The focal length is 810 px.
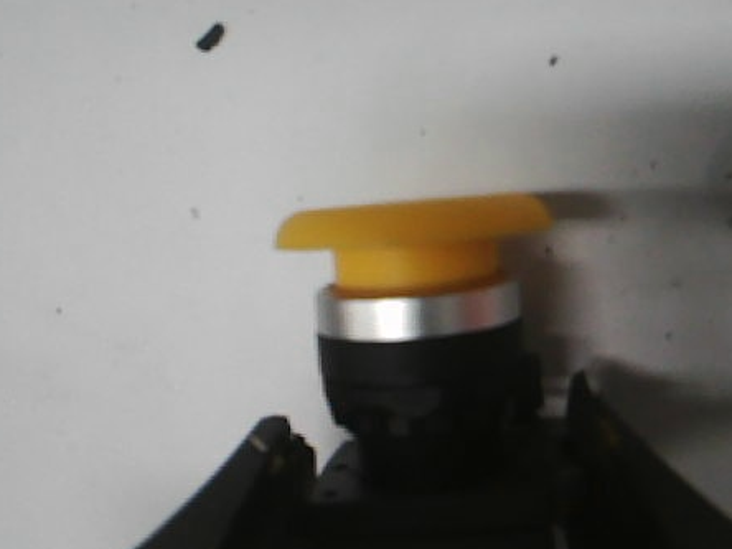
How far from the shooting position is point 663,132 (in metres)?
0.116

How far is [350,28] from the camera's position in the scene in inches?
5.19

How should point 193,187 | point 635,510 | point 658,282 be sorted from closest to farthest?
point 635,510, point 658,282, point 193,187

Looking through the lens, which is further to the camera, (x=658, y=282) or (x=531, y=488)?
(x=658, y=282)

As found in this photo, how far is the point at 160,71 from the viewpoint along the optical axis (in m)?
0.146

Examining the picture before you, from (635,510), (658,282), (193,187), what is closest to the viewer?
(635,510)

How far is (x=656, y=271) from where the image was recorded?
0.389ft

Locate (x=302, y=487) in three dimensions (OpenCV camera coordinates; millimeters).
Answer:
(-7, 24, 93)

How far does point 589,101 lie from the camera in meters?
0.119

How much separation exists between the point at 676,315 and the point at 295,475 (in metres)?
0.060

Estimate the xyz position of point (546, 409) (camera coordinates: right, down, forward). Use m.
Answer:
(0.029, 0.022, 0.128)

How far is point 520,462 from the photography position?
0.319 feet

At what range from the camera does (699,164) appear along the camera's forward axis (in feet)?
0.376

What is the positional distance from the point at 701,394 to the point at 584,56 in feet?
0.175

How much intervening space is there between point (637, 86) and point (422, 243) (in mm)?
45

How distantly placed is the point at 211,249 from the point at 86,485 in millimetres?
54

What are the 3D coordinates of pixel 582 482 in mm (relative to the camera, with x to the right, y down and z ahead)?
(24, 23, 90)

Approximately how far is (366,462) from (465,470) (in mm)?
13

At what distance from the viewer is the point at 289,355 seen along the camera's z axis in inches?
5.63

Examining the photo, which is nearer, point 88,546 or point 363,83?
point 363,83

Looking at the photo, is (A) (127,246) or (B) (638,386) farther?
(A) (127,246)

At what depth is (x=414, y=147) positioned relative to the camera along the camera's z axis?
13.0 cm

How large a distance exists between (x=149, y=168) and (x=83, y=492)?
0.210 feet
